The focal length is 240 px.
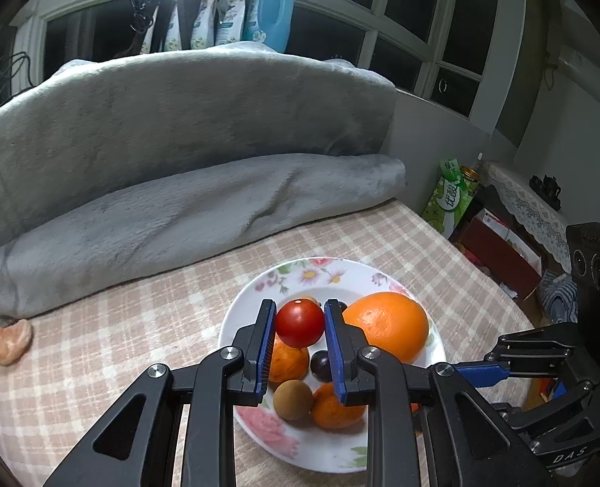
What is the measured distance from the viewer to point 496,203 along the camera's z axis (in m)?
0.77

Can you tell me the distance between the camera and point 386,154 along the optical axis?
0.41m

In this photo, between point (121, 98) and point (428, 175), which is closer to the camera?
point (121, 98)

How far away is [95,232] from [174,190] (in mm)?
89

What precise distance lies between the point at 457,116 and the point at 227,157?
1.980 ft

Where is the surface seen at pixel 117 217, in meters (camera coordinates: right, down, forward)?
(-0.167, -0.024, 0.177)

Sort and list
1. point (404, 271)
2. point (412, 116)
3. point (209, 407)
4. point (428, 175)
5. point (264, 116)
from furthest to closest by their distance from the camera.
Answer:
point (428, 175) > point (412, 116) > point (404, 271) > point (264, 116) > point (209, 407)

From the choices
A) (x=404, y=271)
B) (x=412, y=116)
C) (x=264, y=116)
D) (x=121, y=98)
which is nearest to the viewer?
(x=121, y=98)

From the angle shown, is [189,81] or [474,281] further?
[474,281]

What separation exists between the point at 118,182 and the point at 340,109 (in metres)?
0.28

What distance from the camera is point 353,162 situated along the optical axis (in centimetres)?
33.6

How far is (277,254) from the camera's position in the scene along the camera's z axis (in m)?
0.27

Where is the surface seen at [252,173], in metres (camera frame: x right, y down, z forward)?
(-0.051, -0.076, 0.252)

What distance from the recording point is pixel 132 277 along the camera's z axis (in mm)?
196

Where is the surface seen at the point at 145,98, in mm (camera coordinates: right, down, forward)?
(-135, -127, 154)

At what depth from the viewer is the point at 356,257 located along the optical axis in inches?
11.10

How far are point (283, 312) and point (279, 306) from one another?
0.269 feet

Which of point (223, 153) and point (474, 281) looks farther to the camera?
point (474, 281)

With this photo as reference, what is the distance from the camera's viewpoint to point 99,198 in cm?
17.2

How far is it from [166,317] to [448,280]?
0.33 metres

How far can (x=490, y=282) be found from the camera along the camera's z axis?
277 mm

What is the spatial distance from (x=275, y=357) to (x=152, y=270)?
14.9cm

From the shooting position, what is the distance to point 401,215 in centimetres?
37.2
